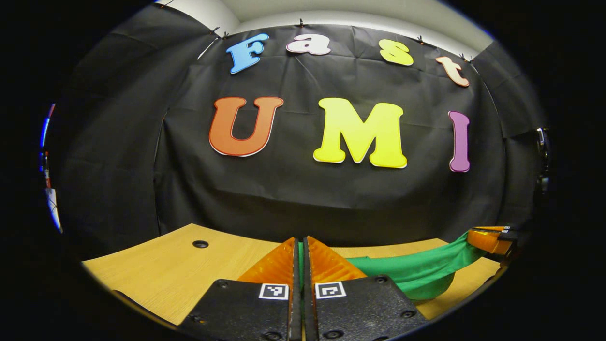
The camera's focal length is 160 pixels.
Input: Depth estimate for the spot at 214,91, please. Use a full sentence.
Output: The distance between the lens and the spot at 214,91 is 545 mm.
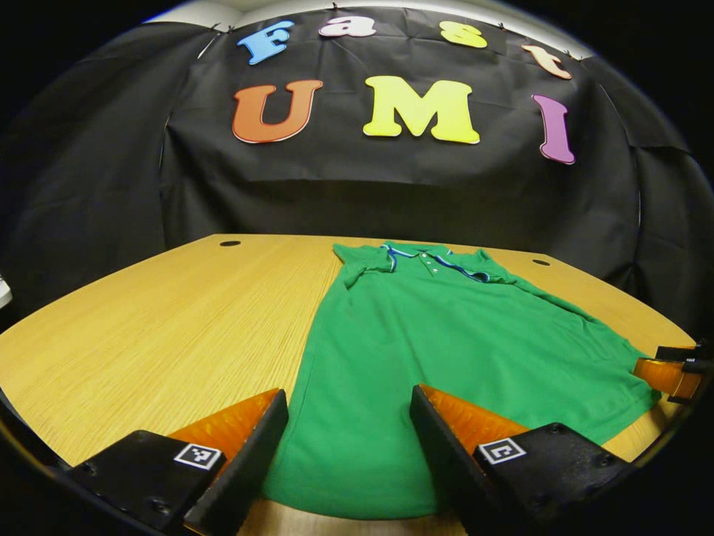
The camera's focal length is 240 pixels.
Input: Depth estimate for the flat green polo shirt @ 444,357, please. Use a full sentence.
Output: The distance between the lens and the flat green polo shirt @ 444,357 is 187 mm.
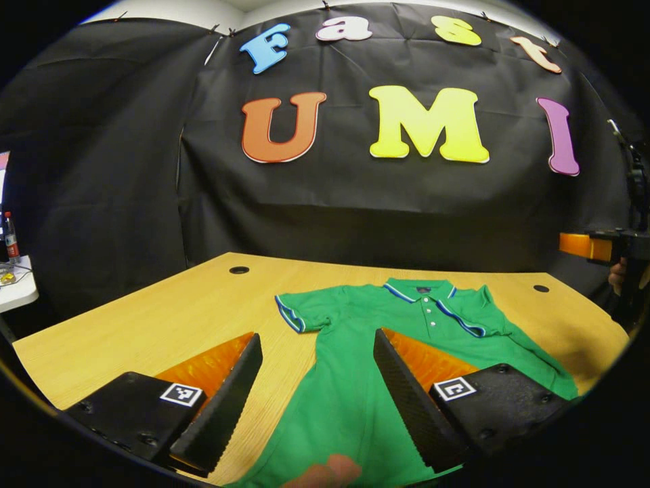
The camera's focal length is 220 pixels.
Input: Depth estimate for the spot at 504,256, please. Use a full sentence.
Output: The distance between the lens and the spot at 504,256 is 481 mm.
